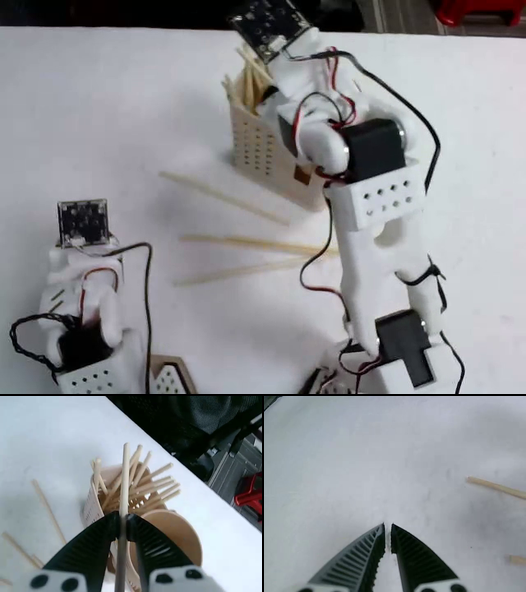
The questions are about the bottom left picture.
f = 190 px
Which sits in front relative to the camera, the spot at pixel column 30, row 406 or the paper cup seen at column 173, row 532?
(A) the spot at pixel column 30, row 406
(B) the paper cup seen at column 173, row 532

(B) the paper cup seen at column 173, row 532

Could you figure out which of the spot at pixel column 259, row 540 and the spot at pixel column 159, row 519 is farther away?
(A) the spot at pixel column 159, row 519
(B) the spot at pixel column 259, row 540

(B) the spot at pixel column 259, row 540

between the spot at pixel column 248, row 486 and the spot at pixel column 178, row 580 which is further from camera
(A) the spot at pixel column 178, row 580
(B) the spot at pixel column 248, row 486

(B) the spot at pixel column 248, row 486

